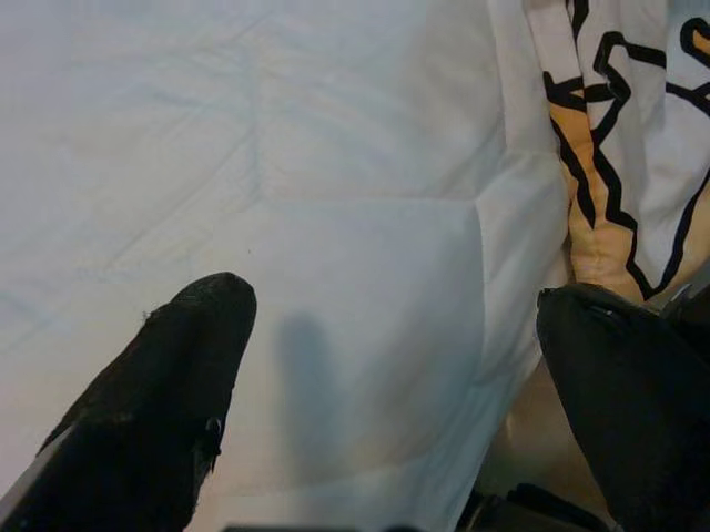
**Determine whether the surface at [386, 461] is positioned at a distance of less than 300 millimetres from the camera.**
yes

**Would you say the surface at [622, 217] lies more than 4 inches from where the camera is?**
yes

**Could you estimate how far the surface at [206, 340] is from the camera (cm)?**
7.8

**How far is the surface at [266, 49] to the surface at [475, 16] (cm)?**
10.0

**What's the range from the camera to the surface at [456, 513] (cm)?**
21.5

